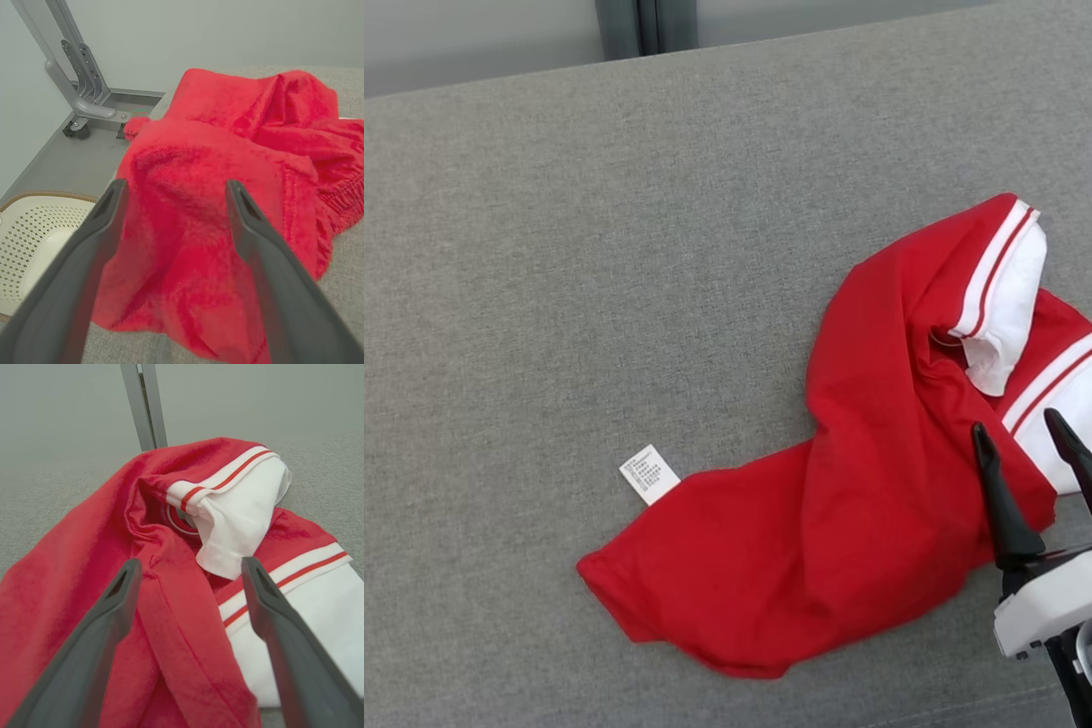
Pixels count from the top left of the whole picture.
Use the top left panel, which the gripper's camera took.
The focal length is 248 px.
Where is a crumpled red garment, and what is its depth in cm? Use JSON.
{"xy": [250, 127], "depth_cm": 19.5}
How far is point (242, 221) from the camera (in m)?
0.089
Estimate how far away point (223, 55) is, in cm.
61.3
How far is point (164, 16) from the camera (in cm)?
59.4
